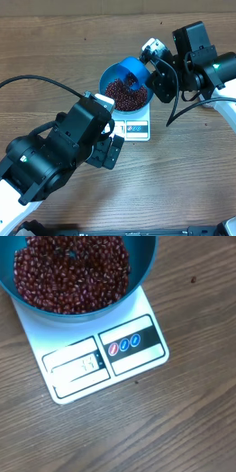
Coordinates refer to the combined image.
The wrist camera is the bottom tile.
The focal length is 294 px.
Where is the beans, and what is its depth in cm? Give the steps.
Pixel: (69, 268)
Opposite edges: (14, 272), (129, 272)
Apparent size = 129 - 14 = 115 px
Physical size ≈ 13.0 cm
Distance from the camera = focal length * physical size / apparent size = 294 * 13.0 / 115 = 33.2 cm
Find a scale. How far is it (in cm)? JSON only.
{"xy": [101, 358], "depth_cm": 35.3}
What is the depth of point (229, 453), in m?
0.357
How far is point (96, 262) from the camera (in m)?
0.332
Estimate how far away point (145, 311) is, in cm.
35.6
